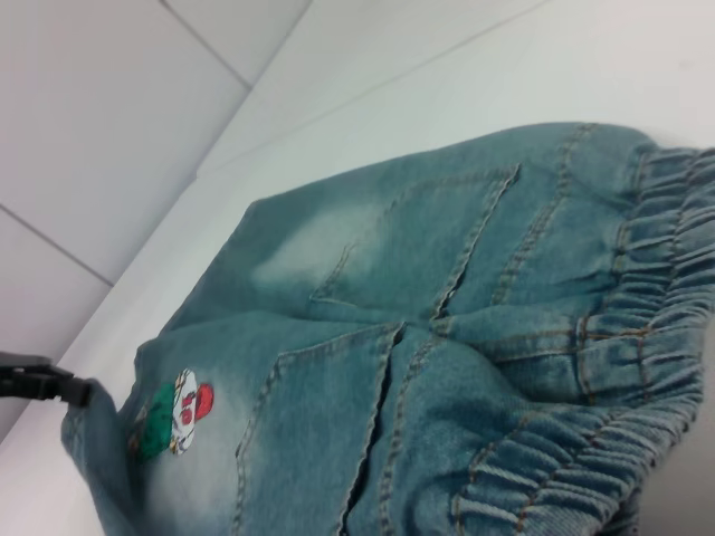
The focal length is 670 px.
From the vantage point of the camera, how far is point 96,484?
0.46 metres

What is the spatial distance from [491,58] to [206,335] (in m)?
0.30

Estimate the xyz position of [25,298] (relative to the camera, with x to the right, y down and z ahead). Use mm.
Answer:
(-429, 37, 865)

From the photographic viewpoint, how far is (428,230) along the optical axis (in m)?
0.41

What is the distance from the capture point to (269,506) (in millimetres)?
331

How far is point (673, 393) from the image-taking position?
0.714 ft

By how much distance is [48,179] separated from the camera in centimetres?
89.0

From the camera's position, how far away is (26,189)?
87.3 cm

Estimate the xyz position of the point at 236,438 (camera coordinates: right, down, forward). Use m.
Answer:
(-0.072, 0.096, 0.386)

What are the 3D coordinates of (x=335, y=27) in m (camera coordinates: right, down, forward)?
(-0.040, -0.342, 0.961)

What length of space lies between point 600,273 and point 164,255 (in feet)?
2.20

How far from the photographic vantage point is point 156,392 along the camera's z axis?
52.3cm

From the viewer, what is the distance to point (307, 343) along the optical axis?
36.6cm

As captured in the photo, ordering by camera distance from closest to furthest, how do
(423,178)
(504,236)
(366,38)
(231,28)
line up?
(504,236) → (423,178) → (366,38) → (231,28)

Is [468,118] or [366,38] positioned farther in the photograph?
[366,38]

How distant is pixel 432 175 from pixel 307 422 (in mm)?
194

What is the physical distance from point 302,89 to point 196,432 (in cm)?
55.7

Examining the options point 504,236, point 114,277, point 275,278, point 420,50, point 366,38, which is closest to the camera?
point 504,236

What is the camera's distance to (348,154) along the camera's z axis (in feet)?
2.03

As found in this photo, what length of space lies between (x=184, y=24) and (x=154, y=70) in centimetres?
9.3

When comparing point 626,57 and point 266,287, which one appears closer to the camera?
point 626,57

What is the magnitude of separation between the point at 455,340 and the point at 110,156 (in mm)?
783

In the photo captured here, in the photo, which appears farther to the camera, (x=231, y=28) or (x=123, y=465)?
(x=231, y=28)
